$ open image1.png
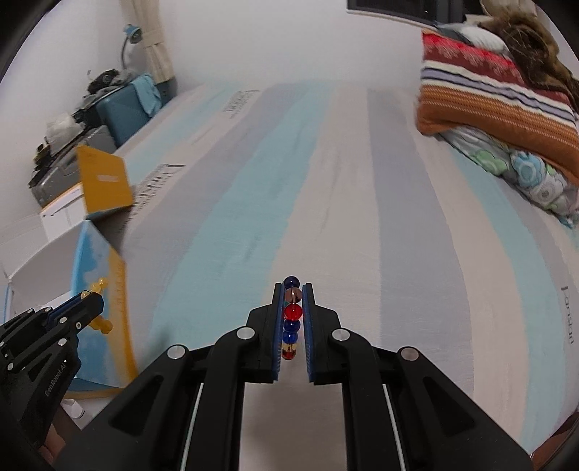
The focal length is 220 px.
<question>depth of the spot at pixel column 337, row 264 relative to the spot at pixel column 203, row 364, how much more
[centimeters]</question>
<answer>~25.0 cm</answer>
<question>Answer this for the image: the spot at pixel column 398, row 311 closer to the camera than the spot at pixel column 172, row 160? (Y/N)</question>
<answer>Y</answer>
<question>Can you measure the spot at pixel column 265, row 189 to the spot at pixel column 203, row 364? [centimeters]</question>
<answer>~39.3 cm</answer>
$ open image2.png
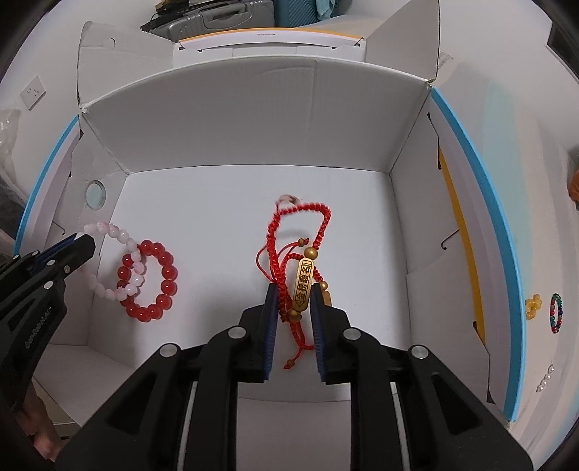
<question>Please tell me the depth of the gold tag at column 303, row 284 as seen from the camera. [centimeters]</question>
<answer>~12.2 cm</answer>
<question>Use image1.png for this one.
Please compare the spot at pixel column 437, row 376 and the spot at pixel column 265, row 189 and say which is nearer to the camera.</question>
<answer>the spot at pixel column 437, row 376</answer>
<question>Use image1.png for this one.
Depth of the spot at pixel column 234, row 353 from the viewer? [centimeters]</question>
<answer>~6.3 cm</answer>
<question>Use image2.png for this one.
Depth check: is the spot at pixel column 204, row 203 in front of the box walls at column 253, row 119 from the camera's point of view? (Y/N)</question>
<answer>N</answer>
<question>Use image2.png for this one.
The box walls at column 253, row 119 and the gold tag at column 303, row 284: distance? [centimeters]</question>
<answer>~14.4 cm</answer>
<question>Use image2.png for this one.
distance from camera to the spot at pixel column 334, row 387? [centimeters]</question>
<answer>~14.6 cm</answer>
